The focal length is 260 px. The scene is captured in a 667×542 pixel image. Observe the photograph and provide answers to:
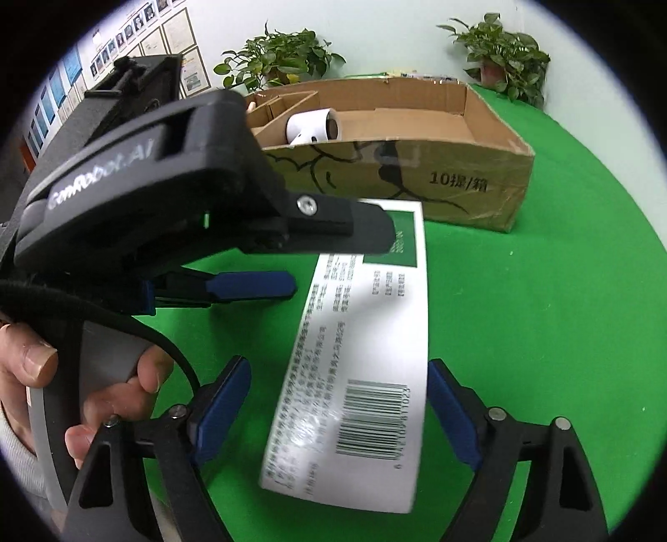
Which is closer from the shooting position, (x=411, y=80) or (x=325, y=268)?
(x=325, y=268)

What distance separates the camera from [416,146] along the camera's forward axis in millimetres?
150

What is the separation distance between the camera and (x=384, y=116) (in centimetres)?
36.9

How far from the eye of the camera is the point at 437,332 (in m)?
0.145

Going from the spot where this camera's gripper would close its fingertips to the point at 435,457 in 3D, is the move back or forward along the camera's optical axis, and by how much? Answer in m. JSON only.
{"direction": "back", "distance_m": 0.027}

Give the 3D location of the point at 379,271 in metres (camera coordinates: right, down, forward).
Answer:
(0.024, -0.009, 0.138)

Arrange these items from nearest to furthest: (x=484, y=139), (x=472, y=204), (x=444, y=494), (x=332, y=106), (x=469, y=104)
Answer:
(x=444, y=494) < (x=472, y=204) < (x=484, y=139) < (x=469, y=104) < (x=332, y=106)

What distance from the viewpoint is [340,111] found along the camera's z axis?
0.423m

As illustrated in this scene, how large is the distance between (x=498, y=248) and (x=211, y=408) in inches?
8.41

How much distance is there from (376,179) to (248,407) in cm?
18.1

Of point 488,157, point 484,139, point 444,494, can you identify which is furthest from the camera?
point 484,139

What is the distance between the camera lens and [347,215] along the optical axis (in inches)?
2.78

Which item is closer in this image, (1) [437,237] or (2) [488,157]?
(2) [488,157]

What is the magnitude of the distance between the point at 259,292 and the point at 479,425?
0.140 m

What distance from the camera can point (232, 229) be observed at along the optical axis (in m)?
0.052

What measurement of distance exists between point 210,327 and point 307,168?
14.4 centimetres

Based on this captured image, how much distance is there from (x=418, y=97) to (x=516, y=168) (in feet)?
1.140

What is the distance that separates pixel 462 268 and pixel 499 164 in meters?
0.082

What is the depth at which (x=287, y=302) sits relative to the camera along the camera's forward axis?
0.173 meters

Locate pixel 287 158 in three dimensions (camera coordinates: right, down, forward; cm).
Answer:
(-3.9, -10.3, 18.3)

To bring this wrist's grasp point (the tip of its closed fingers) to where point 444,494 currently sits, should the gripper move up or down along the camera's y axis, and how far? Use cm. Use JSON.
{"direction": "down", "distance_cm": 6.8}

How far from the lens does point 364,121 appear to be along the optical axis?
0.365m

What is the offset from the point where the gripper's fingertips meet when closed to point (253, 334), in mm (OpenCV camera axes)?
(-56, -5, 33)

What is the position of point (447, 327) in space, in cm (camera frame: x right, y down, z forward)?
(6.8, 2.4, 14.6)

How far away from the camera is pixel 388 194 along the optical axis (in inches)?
7.54

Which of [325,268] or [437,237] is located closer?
[325,268]

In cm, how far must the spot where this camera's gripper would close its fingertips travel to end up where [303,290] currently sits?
6.4
